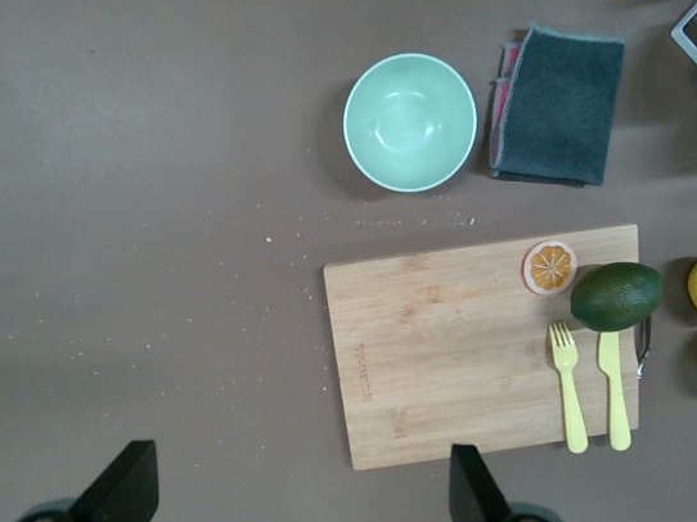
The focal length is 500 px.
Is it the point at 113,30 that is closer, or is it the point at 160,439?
the point at 113,30

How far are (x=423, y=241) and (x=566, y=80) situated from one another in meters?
0.20

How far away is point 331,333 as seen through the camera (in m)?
0.54

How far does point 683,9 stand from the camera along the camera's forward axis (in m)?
0.49

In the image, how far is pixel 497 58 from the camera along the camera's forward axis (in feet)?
1.61

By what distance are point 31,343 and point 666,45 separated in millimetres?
721

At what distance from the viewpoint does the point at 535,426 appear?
1.810ft

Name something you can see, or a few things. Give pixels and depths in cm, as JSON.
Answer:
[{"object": "avocado", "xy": [616, 296], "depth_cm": 46.5}, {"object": "cutting board", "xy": [467, 350], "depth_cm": 53.1}]

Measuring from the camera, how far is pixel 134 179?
0.50 m

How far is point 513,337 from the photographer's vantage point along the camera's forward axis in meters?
0.53

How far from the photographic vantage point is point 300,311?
1.738 feet

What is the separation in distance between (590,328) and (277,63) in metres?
0.41

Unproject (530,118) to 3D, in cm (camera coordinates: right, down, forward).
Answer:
(17.6, -13.7, 48.6)

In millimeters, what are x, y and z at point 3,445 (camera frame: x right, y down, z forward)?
(-388, 208, 543)

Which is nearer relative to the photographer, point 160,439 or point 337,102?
point 337,102

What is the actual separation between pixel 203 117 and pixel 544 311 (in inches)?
15.82

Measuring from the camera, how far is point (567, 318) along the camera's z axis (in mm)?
529

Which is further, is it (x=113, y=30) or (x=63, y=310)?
(x=63, y=310)
